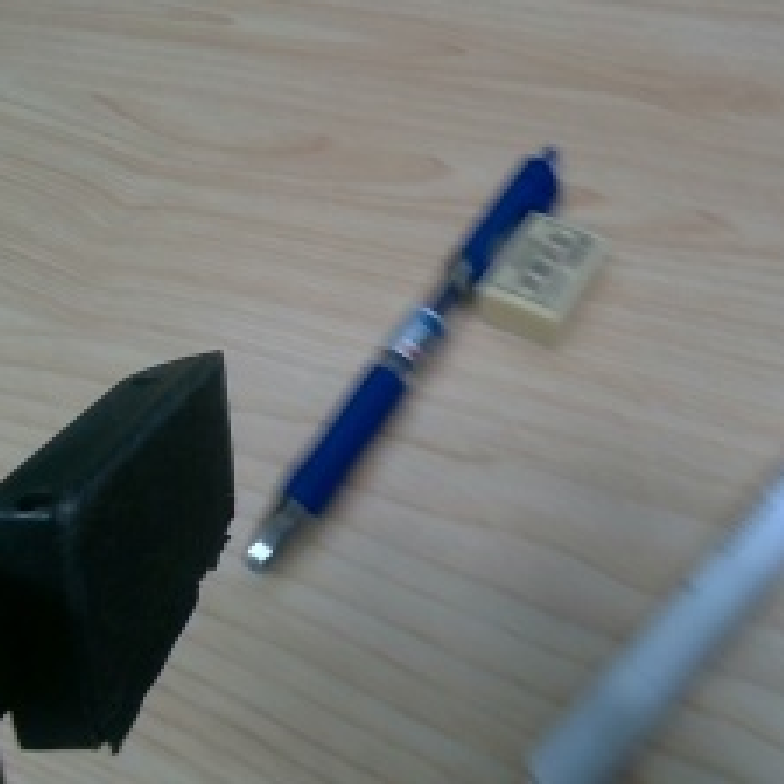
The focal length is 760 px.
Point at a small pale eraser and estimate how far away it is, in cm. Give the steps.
Position in the image: (547, 264)
Edge pixels: (509, 329), (569, 227)
Span in pixels = √((569 - 509)² + (329 - 227)²) = 118 px
True span ≈ 3.3 cm
Distance from the camera = focal length × true span / span in pixels = 760 × 3.3 / 118 = 21.3 cm
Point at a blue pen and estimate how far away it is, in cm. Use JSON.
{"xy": [320, 474], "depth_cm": 16.8}
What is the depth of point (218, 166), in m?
0.248
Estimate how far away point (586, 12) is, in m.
0.288
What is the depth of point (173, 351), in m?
0.204
